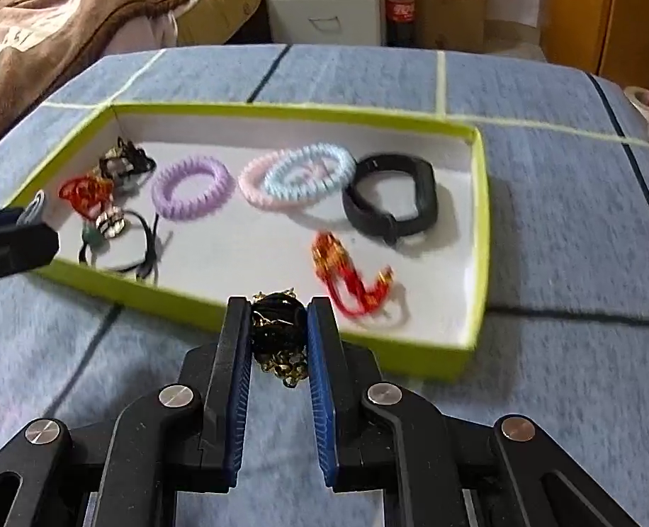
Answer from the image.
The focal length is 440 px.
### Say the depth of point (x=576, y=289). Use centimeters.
20.3 cm

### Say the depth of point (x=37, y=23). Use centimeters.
90.6 cm

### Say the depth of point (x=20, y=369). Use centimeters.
19.0 cm

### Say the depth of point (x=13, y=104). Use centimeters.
55.4 cm

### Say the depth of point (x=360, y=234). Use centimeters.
23.8 cm

